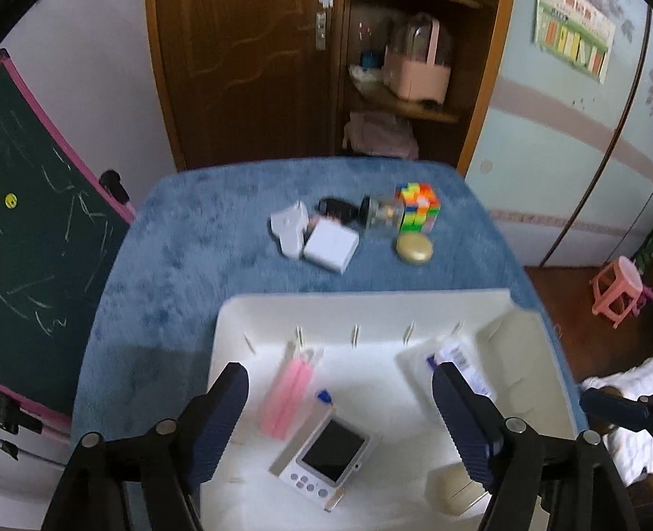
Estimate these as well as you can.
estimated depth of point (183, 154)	1354 millimeters
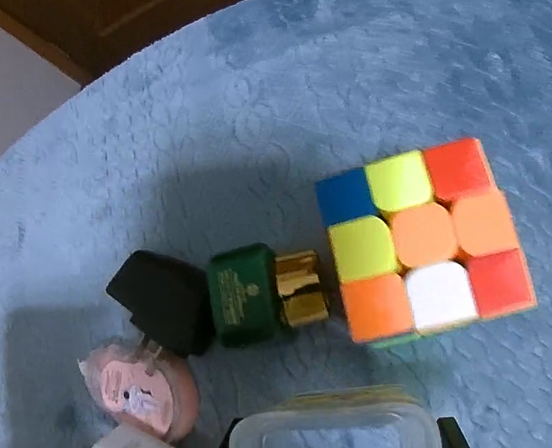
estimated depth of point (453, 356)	145 millimeters
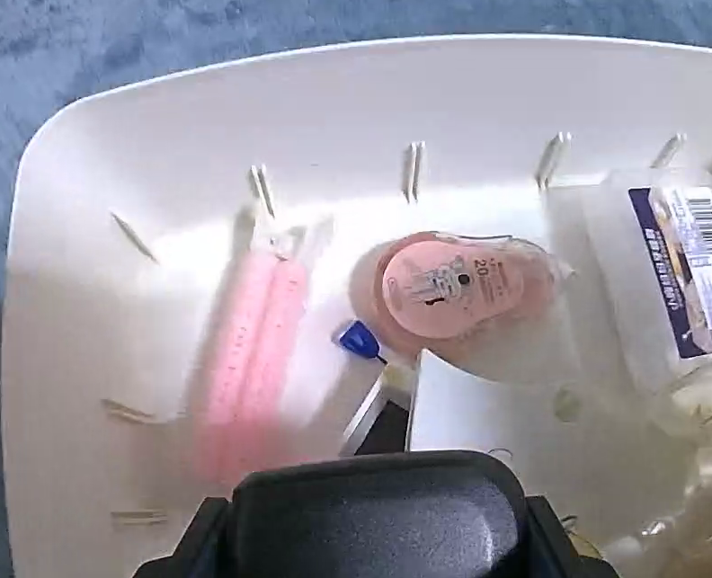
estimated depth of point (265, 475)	95 millimeters
